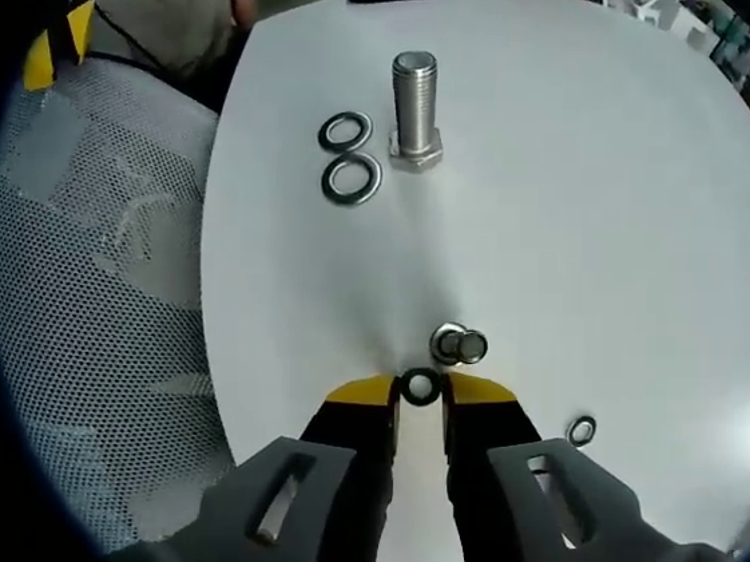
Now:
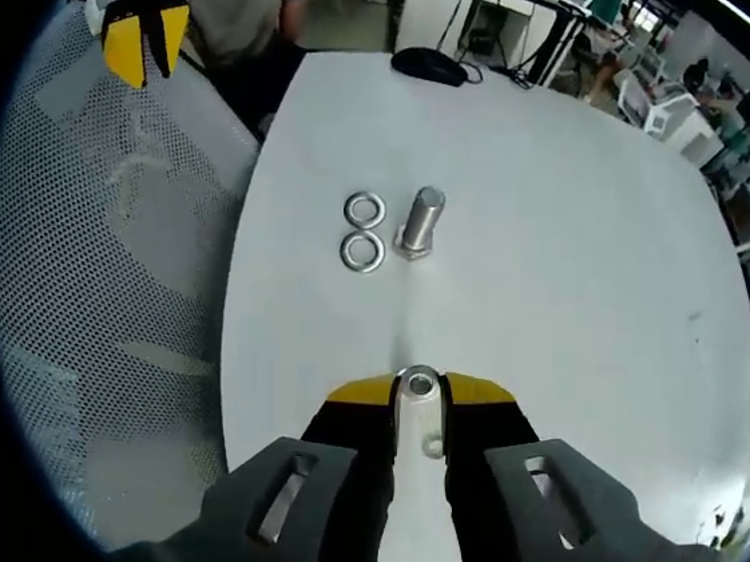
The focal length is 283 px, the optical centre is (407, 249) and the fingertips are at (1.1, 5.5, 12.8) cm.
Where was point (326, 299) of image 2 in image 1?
[316, 249]
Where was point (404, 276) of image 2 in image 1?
[412, 193]
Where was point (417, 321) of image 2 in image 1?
[439, 246]
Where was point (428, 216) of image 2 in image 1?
[418, 86]
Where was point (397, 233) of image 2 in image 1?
[391, 140]
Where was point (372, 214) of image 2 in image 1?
[356, 133]
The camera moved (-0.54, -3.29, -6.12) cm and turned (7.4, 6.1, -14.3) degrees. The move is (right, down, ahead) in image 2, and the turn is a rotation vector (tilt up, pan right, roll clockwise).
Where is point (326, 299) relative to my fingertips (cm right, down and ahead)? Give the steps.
Same point in image 1: (316, 249)
Lens distortion: small
Corrected for the turn = (316, 249) rotated by (-7.4, -6.1, 14.3) degrees = (280, 259)
Disparity in x = 280 - 326 = -46 px
Pixels from centre = 280 - 407 = -127 px
Depth = (focal length * move right - pixels from centre * move ahead) / disparity = (283 * (-0.54) - (-127) * (-6.12)) / (-46) = (-152.82 - 777.24) / (-46) = -930.06 / (-46) = 20.2 cm
Right of the camera ≈ -6.0 cm
Down from the camera ≈ 3.6 cm
Offset = (right, down, depth) - fingertips = (-6.0, 3.6, 20.2) - (1.1, 5.5, 12.8) = (-7.1, -1.9, 7.4) cm
Between the fingers? no
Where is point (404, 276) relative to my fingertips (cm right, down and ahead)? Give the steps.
Same point in image 1: (412, 193)
Lens distortion: small
Corrected for the turn = (412, 193) rotated by (-7.4, -6.1, 14.3) degrees = (391, 229)
Disparity in y = 229 - 276 = -47 px
Pixels from centre = 229 - 249 = -20 px
Depth = (focal length * move down - pixels from centre * move ahead) / disparity = (283 * (-3.29) - (-20) * (-6.12)) / (-47) = (-931.07 - 122.4) / (-47) = -1053.47 / (-47) = 22.4 cm
Right of the camera = (x - centre x) * depth / focal length = (404 - 407) * 22.4 / 283 = -0.2 cm
Down from the camera = (y - centre y) * depth / focal length = (276 - 249) * 22.4 / 283 = 2.1 cm
Offset = (right, down, depth) - fingertips = (-0.2, 2.1, 22.4) - (1.1, 5.5, 12.8) = (-1.3, -3.4, 9.6) cm
Between the fingers? no
